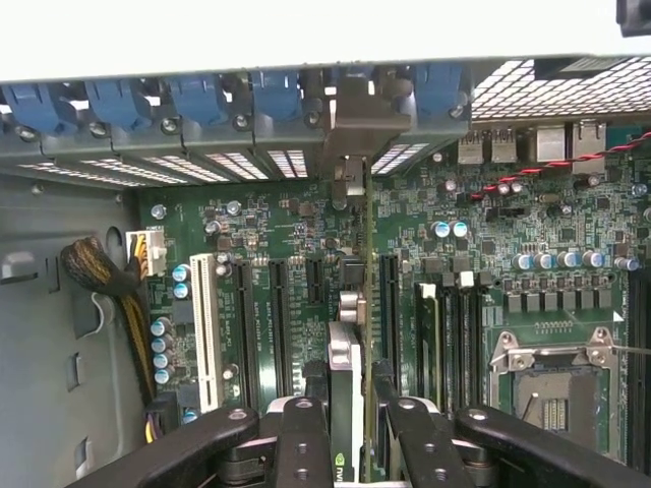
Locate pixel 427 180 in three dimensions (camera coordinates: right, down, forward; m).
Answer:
(0.057, -0.038, 0.223)

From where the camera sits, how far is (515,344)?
0.752 feet

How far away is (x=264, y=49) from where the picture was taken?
72 mm

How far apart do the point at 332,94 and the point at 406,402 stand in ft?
0.292

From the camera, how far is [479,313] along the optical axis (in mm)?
223

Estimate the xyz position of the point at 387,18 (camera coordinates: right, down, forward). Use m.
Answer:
(0.011, -0.041, 0.071)

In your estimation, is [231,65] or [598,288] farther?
[598,288]

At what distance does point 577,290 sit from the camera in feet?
0.743

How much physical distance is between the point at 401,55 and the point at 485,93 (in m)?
0.092

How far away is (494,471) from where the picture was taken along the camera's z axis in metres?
0.093

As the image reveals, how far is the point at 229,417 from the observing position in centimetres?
9.9

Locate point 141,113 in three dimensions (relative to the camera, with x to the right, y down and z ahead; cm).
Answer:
(-4.7, -3.5, 10.3)

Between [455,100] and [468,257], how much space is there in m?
0.136

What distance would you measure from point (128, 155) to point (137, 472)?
87 millimetres

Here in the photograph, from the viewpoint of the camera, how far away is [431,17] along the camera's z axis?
0.072m

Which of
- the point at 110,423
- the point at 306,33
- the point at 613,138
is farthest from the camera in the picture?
the point at 613,138

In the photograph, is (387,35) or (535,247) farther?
(535,247)

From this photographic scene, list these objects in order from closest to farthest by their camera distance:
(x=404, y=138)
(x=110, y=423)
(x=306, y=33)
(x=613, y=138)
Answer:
(x=306, y=33)
(x=404, y=138)
(x=110, y=423)
(x=613, y=138)

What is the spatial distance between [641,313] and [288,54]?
0.255 m

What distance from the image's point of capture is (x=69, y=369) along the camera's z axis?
6.51 inches

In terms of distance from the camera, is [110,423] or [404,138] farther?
[110,423]

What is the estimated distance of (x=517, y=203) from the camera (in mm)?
224
